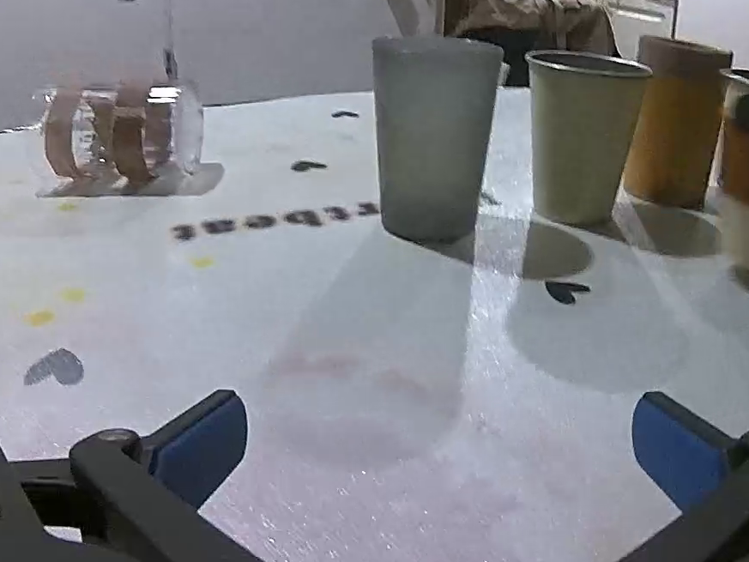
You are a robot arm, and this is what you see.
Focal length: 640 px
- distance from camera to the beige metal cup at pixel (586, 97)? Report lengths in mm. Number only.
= 364
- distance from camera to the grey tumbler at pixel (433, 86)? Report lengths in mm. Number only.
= 332
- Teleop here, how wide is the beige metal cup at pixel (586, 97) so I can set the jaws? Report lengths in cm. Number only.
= 6.2
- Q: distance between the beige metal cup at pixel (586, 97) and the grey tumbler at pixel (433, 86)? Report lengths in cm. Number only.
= 9.5
